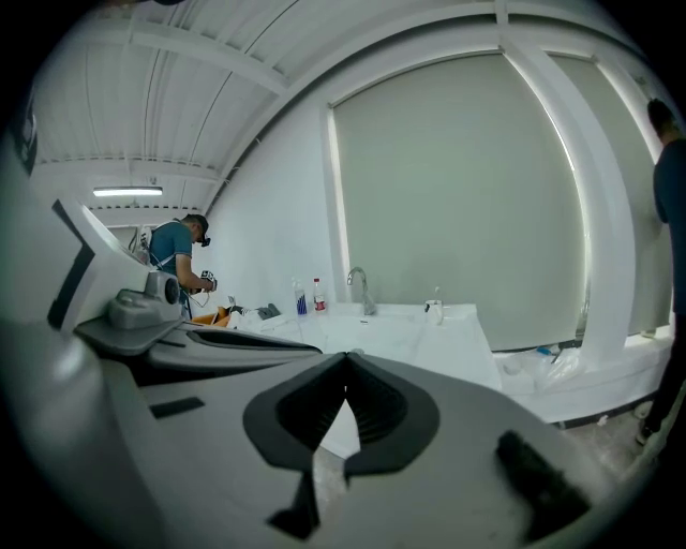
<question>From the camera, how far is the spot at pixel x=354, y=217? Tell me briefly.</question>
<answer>The camera sees the spot at pixel x=354, y=217 at a depth of 1089 mm.</answer>
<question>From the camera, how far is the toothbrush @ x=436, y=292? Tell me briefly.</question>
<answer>The camera sees the toothbrush @ x=436, y=292 at a depth of 558 mm.</answer>
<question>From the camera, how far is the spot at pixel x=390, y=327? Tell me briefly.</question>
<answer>The camera sees the spot at pixel x=390, y=327 at a depth of 683 mm.</answer>
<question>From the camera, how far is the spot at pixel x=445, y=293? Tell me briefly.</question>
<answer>The camera sees the spot at pixel x=445, y=293 at a depth of 812 mm.</answer>
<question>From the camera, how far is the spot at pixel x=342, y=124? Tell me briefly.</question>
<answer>The camera sees the spot at pixel x=342, y=124 at a depth of 1083 mm.</answer>
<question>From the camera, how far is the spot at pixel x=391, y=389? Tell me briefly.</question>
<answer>The camera sees the spot at pixel x=391, y=389 at a depth of 61 mm.</answer>
